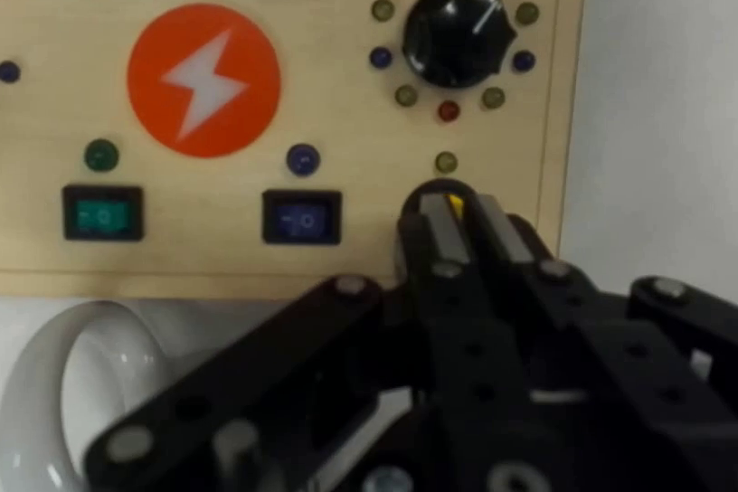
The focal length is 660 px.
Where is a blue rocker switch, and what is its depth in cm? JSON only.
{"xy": [301, 219], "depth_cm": 18.0}
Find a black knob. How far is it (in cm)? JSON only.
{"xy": [458, 35], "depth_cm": 15.6}
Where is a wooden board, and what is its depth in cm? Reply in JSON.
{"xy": [64, 71], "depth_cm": 17.2}
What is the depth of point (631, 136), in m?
0.205
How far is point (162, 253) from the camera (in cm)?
18.2
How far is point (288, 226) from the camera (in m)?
0.180
